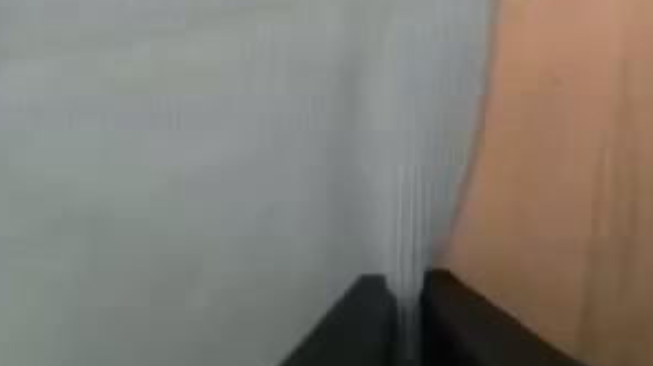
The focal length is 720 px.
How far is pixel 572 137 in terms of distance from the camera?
0.101 m

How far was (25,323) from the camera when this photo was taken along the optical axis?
0.113 meters

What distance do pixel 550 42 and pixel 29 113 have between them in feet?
0.265

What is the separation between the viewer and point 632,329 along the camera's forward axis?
100 mm

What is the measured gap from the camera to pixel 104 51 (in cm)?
11.2

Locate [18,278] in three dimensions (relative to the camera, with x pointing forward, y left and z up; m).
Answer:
(0.113, 0.049, -0.015)

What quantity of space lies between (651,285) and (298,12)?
6.4 centimetres

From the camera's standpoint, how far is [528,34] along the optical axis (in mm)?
102

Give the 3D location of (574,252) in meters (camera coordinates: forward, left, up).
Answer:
(0.102, -0.035, -0.010)

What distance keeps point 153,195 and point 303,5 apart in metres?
0.037

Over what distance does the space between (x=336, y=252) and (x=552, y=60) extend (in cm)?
4.2

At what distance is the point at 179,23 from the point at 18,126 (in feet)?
0.102

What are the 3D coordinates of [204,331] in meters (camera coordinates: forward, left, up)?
(0.111, 0.019, -0.023)

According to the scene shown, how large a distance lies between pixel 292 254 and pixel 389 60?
0.033 metres

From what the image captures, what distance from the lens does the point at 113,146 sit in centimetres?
11.2

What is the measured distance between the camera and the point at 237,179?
11.0cm

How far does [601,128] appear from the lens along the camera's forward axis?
10.0cm

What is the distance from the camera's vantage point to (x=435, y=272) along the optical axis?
0.105 m
